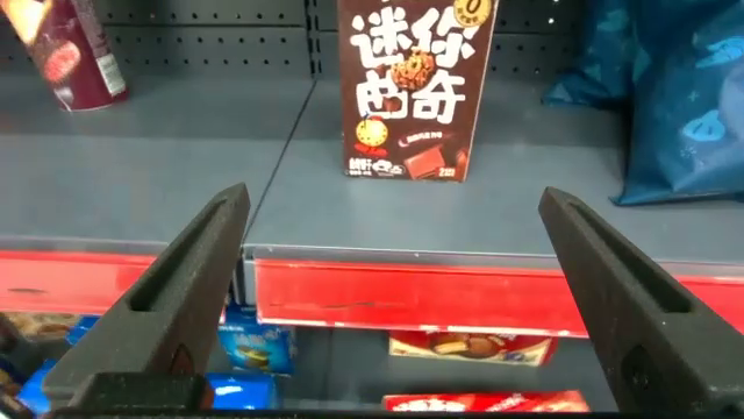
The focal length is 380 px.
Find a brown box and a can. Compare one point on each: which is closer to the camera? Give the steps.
Brown box: pixel (414, 42), depth ~ 23.1 cm
Can: pixel (58, 28), depth ~ 32.7 cm
Comparison: 23.1 < 32.7
Closer to the camera: brown box
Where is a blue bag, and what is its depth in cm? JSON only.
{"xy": [595, 85], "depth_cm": 37.3}
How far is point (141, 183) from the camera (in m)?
0.282
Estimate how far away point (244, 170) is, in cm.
29.8
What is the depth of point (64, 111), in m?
0.378
